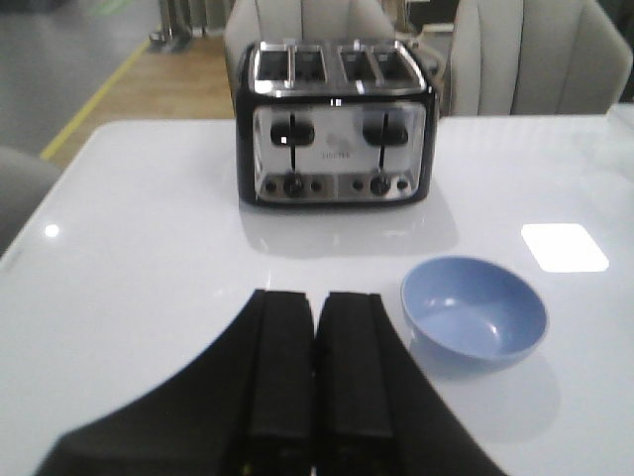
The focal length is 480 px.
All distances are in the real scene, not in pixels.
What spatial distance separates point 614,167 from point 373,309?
2.736 feet

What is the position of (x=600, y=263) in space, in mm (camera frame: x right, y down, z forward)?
(346, 58, 599)

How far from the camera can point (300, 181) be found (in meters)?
0.639

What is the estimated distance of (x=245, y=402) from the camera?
7.4 centimetres

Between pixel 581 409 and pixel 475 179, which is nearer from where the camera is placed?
pixel 581 409

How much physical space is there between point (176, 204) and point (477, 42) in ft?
3.256

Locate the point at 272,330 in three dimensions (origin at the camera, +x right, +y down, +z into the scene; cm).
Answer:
(-0.9, 2.3, 9.7)

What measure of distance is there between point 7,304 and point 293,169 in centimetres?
35.8

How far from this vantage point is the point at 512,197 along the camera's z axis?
71.3 centimetres

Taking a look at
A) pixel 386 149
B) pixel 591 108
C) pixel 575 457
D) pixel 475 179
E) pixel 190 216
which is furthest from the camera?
pixel 591 108

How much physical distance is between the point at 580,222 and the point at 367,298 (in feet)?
2.145

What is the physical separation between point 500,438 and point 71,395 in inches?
14.91

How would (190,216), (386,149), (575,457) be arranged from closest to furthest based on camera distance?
(575,457) → (386,149) → (190,216)

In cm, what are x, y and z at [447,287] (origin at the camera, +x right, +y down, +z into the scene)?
(14.0, 7.7, 52.6)

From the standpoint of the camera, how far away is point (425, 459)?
2.62 inches

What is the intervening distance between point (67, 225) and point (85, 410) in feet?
0.964

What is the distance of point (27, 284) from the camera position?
1.824ft

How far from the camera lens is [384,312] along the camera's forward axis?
0.107 metres

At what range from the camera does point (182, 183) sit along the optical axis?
28.81 inches

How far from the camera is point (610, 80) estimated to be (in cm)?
128.8

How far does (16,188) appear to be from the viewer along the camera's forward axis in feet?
2.289

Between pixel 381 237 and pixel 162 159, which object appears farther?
pixel 162 159

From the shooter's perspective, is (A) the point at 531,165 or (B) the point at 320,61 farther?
(A) the point at 531,165
